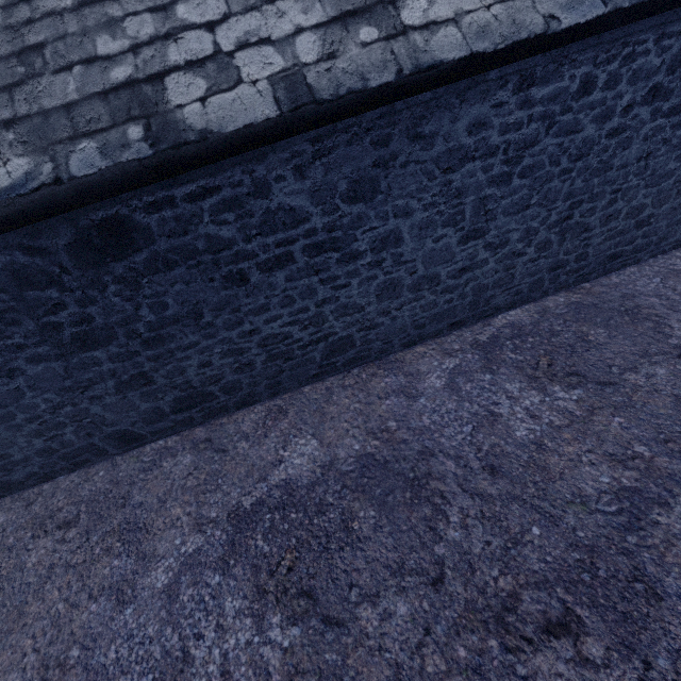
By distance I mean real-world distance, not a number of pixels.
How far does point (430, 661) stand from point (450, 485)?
122cm

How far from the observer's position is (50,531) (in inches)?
147

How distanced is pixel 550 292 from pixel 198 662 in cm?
534

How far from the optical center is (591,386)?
3.46m

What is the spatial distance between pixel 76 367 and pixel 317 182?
3.05 m

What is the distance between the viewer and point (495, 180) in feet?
11.3

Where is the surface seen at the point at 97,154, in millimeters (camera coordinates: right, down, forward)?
(-1770, -1352, 2479)

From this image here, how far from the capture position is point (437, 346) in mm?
4406

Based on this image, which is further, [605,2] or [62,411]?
[62,411]

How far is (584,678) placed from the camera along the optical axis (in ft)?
6.71

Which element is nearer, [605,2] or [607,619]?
[607,619]

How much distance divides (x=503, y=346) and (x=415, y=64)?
3.02 metres

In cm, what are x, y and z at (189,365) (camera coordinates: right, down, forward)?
(-169, 28, 382)

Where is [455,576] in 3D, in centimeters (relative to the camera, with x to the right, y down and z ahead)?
(87, 178, 257)

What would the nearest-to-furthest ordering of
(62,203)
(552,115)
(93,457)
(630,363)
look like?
(62,203), (552,115), (630,363), (93,457)

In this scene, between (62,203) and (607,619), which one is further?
(62,203)

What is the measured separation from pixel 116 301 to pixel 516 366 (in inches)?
166

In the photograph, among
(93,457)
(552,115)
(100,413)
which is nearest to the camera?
(552,115)

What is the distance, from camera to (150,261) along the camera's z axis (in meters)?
3.07

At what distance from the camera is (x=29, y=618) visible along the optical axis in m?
3.09

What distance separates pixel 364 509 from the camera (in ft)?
10.2

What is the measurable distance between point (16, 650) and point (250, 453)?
7.95 feet

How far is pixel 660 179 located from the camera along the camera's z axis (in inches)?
155
